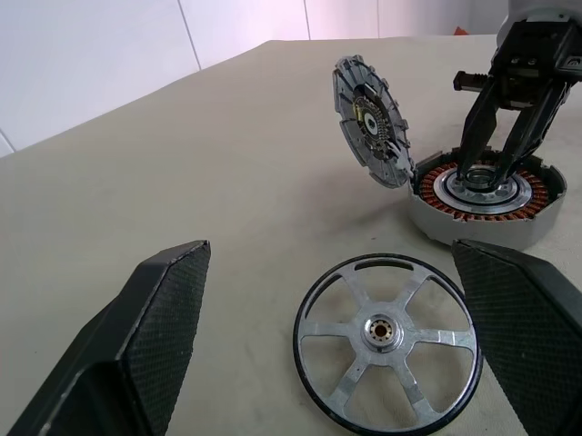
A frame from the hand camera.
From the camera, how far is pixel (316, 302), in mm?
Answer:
It's 211 millimeters away.
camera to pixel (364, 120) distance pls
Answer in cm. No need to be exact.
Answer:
It's roughly 22 centimeters from the lens.
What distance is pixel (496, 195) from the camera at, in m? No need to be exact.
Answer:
Close to 0.23 meters.
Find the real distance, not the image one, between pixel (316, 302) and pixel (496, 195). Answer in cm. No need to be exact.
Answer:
Estimated: 13 centimeters.
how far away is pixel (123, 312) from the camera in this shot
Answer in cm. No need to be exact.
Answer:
I'd estimate 6 centimeters.
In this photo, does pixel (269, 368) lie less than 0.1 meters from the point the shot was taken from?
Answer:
No.
